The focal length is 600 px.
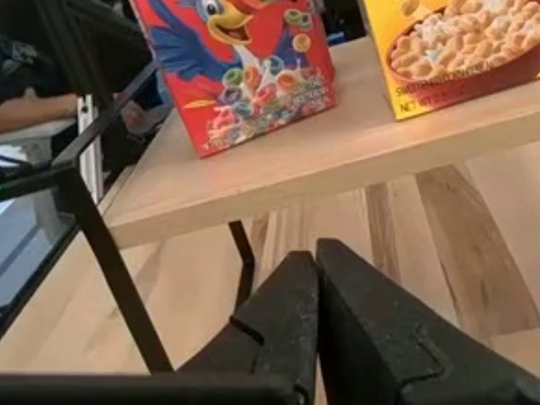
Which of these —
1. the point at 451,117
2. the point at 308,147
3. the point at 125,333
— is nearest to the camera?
the point at 451,117

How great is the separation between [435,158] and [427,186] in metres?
0.287

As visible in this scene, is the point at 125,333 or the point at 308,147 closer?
the point at 308,147

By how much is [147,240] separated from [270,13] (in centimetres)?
11.4

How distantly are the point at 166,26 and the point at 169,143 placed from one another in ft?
0.261

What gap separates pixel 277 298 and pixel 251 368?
0.019 meters

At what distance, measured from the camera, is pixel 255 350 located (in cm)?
6.6

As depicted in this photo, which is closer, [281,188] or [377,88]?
[281,188]

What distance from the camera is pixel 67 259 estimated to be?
0.608m

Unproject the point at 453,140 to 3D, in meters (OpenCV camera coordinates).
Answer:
(0.069, -0.023, 0.225)

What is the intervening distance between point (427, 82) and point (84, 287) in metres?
0.401

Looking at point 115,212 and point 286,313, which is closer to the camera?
point 286,313

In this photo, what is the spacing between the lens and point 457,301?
0.373 m

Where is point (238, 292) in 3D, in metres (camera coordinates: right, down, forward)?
(-0.024, 0.068, 0.461)

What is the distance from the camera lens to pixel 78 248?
0.628 meters

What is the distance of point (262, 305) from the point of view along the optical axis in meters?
0.078

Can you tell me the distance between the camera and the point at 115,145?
81.6 centimetres

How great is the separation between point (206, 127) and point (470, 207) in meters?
0.259

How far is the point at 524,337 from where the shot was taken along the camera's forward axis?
0.333m

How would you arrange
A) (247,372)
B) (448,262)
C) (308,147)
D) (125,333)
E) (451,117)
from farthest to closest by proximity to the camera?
(125,333) > (448,262) > (308,147) > (451,117) > (247,372)

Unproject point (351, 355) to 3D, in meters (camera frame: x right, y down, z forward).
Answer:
(0.010, 0.019, 0.079)

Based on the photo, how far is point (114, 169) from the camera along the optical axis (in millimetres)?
827

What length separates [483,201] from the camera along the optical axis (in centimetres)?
46.0
